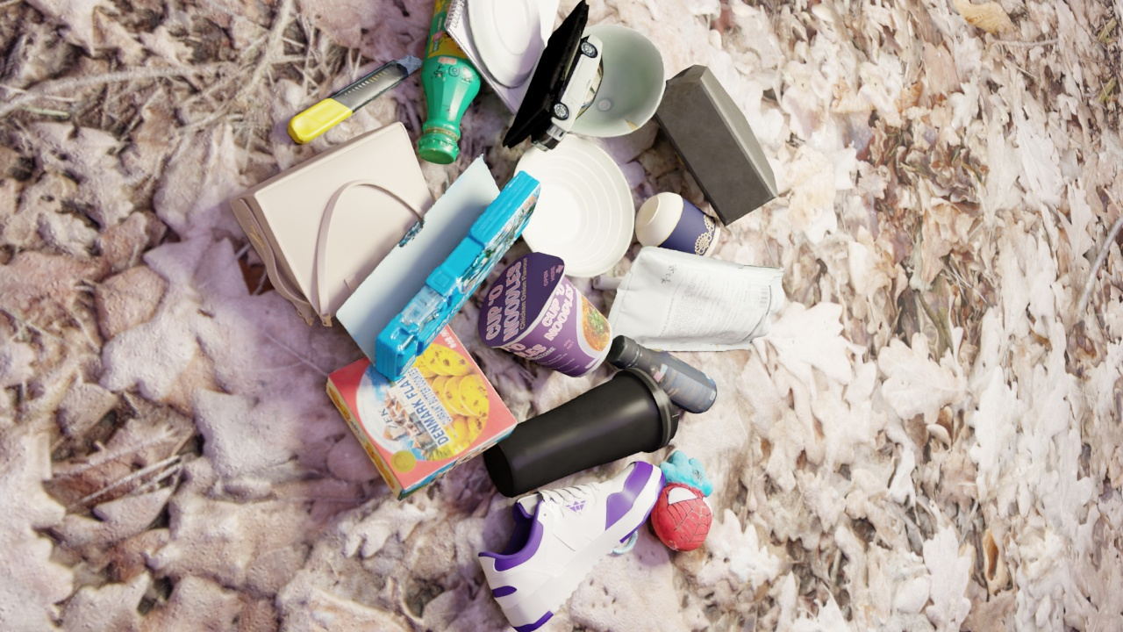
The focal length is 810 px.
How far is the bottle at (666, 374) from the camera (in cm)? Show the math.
Edge pixels: (611, 344), (713, 403)
Real span parallel to the image plane ≈ 15.2 cm
Apparent span = √((713 − 611)² + (403 − 344)²) = 118 px
Distance = focal length × real span ÷ apparent span = 810 × 15.2 ÷ 118 = 104.3 cm
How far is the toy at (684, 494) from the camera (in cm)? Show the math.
Edge pixels: (693, 458), (674, 551)
Real span parallel to the image plane ≈ 12.1 cm
Apparent span = √((693 − 674)² + (551 − 458)²) = 95 px
Distance = focal length × real span ÷ apparent span = 810 × 12.1 ÷ 95 = 103.2 cm
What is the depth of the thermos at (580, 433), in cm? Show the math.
Edge pixels: (494, 485), (666, 396)
Real span parallel to the image plane ≈ 22.5 cm
Apparent span = √((666 − 494)² + (485 − 396)²) = 194 px
Distance = focal length × real span ÷ apparent span = 810 × 22.5 ÷ 194 = 93.9 cm
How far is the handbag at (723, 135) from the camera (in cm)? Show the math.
Edge pixels: (674, 76), (759, 207)
Real span parallel to the image plane ≈ 21.4 cm
Apparent span = √((759 − 674)² + (207 − 76)²) = 156 px
Distance = focal length × real span ÷ apparent span = 810 × 21.4 ÷ 156 = 111.1 cm
